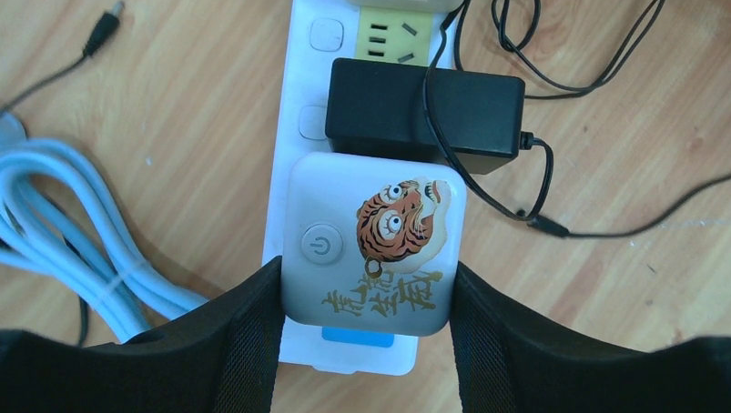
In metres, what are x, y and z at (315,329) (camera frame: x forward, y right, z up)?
(0.182, -0.023, -0.057)

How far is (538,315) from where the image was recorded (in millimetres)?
89

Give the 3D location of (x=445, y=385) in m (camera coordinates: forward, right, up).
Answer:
(0.214, 0.044, -0.099)

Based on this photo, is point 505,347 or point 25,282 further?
point 25,282

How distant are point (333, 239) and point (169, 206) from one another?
0.452 feet

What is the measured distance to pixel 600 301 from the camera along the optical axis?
211mm

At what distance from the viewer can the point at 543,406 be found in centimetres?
6.0

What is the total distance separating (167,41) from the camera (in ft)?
0.712

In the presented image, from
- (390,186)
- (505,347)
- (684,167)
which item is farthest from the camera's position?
(684,167)

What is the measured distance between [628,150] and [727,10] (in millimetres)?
91

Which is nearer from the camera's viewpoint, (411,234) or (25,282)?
(411,234)

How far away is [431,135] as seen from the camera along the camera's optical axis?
14.0 cm

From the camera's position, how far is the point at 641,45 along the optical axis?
8.28 inches

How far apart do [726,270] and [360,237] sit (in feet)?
0.721

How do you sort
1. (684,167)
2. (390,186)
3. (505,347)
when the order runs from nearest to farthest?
1. (505,347)
2. (390,186)
3. (684,167)

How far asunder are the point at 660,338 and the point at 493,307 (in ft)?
0.602

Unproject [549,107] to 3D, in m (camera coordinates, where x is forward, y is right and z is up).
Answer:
(0.212, 0.100, 0.054)

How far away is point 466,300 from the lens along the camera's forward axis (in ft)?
0.353

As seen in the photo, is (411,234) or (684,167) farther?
(684,167)

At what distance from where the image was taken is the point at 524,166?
0.212 m

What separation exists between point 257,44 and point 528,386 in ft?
0.692

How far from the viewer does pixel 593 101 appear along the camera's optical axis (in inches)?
8.31

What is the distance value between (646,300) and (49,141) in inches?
13.14
